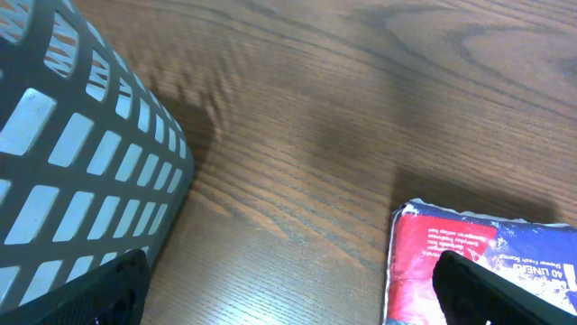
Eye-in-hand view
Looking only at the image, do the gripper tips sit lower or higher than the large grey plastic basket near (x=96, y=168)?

lower

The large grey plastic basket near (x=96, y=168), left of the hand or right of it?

left

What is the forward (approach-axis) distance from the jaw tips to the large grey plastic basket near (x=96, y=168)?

approx. 6.5 centimeters

